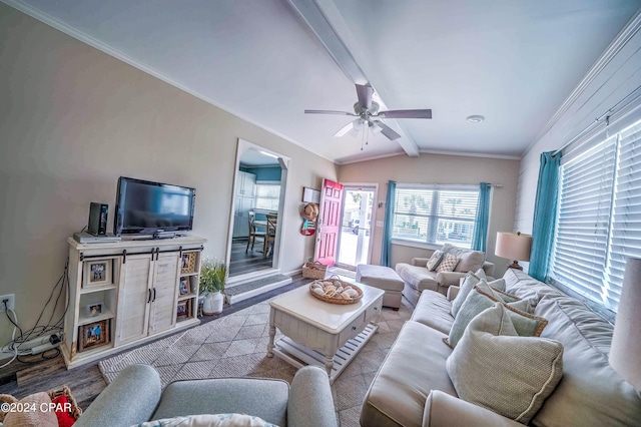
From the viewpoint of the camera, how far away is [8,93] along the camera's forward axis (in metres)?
1.62

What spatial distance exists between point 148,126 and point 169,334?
6.70 ft

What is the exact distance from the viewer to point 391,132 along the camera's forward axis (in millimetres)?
2666

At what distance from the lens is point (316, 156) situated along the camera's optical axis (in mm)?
4738

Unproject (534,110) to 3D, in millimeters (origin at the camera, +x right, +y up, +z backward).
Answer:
(2220, 1066, -2406)

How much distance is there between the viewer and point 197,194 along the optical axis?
280 centimetres

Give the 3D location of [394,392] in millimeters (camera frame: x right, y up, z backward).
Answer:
(345, -838, -1086)

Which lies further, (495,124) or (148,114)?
(495,124)

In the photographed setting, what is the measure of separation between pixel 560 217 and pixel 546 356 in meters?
2.00

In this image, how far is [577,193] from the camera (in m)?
1.99

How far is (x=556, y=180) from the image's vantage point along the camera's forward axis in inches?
88.7

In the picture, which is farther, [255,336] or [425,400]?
[255,336]

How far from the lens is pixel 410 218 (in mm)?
4742

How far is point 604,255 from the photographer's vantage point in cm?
152

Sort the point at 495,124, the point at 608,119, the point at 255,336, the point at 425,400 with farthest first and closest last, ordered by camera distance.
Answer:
the point at 495,124 > the point at 255,336 > the point at 608,119 > the point at 425,400

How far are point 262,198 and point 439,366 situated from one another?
6314 millimetres

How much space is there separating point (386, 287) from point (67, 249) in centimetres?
334

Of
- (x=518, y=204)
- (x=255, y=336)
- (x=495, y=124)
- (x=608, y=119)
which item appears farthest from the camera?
(x=518, y=204)

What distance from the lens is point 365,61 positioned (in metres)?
1.97

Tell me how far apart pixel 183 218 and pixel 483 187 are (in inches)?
178

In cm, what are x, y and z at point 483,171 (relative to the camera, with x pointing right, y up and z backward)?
(286, 73, -408)

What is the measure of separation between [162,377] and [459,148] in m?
4.89

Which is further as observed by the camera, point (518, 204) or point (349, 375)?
point (518, 204)
